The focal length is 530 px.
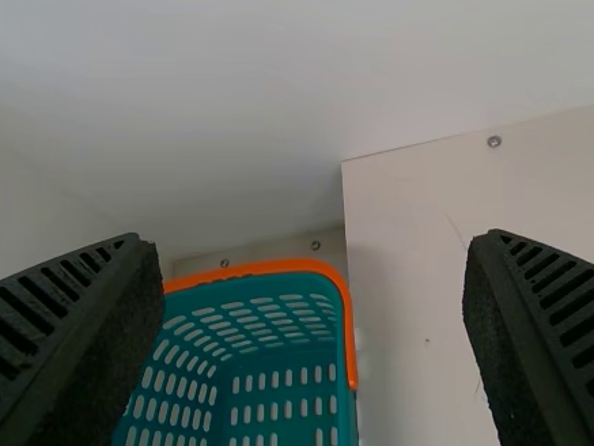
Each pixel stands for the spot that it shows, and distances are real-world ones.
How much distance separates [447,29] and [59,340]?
45.2 centimetres

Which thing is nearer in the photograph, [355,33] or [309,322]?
[355,33]

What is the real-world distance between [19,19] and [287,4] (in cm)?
22.9

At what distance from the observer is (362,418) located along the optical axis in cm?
48.3

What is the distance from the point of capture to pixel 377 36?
1.534 ft

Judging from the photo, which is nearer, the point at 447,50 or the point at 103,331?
the point at 103,331

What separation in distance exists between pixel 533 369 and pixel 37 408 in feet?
0.236

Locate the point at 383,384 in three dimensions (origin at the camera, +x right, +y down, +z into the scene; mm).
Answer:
(81, 148, 489)

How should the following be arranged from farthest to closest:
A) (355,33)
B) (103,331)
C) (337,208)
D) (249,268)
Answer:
(337,208), (249,268), (355,33), (103,331)

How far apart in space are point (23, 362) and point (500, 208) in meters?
0.507

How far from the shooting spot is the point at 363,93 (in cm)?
53.0

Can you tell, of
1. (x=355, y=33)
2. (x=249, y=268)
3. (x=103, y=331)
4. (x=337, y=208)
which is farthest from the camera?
(x=337, y=208)

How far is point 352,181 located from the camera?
61.1cm

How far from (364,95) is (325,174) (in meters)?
0.142

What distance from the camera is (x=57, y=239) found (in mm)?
643

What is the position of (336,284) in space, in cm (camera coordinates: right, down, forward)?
(3.7, 5.6, 48.7)

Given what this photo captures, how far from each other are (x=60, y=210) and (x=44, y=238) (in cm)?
4.2

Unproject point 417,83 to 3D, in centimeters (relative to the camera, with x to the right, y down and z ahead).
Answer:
(12.1, -13.9, 51.6)

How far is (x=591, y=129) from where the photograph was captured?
524 mm

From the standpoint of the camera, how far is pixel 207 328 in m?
0.634

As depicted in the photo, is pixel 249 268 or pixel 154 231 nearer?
pixel 249 268

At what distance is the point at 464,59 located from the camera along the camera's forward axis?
0.486 metres

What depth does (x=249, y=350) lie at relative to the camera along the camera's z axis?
0.689 metres
